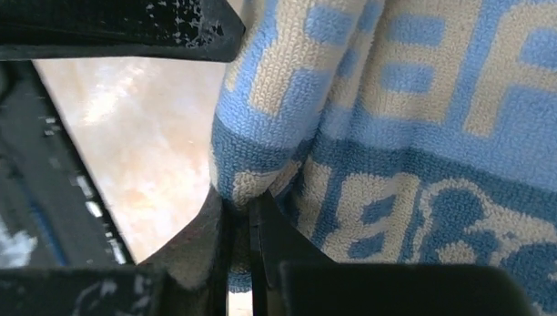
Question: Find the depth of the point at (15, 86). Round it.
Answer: 0.25 metres

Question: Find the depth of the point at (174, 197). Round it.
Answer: 0.22 metres

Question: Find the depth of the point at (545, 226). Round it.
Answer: 0.12 metres

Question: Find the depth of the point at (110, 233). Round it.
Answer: 0.25 metres

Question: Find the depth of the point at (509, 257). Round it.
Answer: 0.13 metres

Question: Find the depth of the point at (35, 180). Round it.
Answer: 0.27 metres

